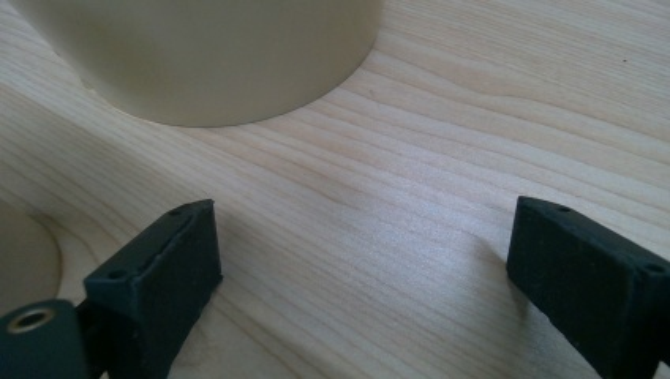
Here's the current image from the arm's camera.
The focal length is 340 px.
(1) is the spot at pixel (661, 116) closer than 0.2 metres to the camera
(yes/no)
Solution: yes
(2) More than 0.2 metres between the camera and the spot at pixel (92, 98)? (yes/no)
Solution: no
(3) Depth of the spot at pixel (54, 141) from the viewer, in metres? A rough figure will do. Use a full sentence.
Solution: The spot at pixel (54, 141) sits 0.12 metres from the camera.
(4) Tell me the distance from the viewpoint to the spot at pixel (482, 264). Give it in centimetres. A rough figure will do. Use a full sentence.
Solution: The camera sees the spot at pixel (482, 264) at a depth of 10 centimetres.
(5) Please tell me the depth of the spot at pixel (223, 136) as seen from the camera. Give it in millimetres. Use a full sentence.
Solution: The range from the camera to the spot at pixel (223, 136) is 122 millimetres.
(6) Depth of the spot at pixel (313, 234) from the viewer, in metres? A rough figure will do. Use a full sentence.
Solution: The distance between the lens and the spot at pixel (313, 234) is 0.10 metres.
